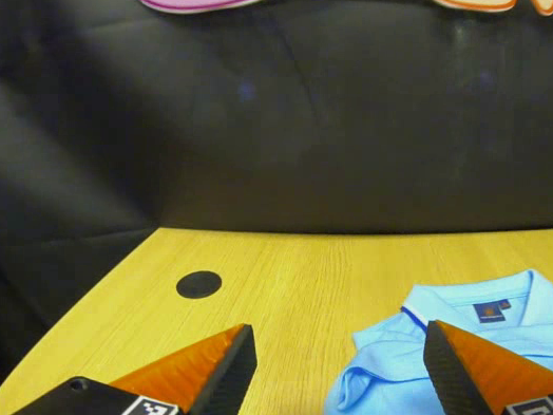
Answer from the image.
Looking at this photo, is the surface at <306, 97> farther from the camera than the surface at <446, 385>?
Yes.
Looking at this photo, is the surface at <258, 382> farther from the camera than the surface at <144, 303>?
No.
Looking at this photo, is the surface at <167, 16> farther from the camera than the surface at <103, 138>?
No.
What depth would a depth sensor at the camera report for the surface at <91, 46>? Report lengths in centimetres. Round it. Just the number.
38
